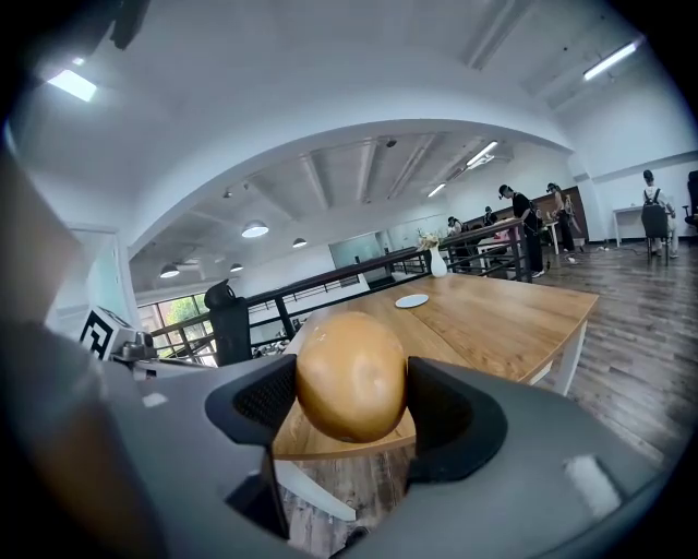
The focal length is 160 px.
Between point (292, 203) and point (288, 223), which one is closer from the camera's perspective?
point (292, 203)

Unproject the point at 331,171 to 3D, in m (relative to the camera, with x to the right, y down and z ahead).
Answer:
(-0.552, -2.955, 4.219)

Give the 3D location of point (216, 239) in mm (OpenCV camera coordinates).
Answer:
(-5126, -1398, 5239)

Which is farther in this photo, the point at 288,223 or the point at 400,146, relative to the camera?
the point at 288,223

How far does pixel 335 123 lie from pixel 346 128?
0.333ft

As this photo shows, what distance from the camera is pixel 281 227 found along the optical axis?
642.5 cm

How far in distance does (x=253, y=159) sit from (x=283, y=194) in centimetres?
379.0

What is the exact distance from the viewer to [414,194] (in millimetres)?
6301

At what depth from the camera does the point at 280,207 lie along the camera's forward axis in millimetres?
5185

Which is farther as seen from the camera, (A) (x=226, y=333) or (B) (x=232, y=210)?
(B) (x=232, y=210)

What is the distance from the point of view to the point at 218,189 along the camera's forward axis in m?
1.316

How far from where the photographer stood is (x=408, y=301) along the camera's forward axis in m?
0.740

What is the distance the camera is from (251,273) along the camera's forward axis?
6.486 metres

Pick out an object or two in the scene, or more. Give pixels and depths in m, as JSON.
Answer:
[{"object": "white vase", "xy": [438, 262], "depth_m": 1.009}]

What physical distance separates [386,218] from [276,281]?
5.321 m

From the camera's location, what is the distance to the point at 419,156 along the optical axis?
3.736 metres

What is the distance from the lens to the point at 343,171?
4.355 m

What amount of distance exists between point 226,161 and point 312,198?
4.631 m
